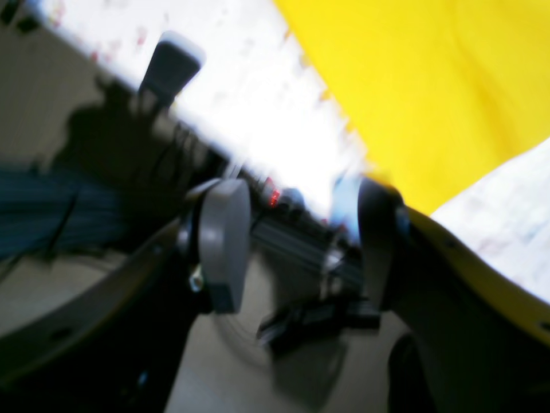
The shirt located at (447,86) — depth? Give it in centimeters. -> I'd say 20.1 centimeters.
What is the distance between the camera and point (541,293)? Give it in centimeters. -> Approximately 19.5 centimeters.
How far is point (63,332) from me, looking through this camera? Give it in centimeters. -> I'd say 5.6 centimeters.
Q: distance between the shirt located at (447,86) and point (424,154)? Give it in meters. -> About 0.048 meters apart.
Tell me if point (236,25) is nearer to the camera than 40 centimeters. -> Yes
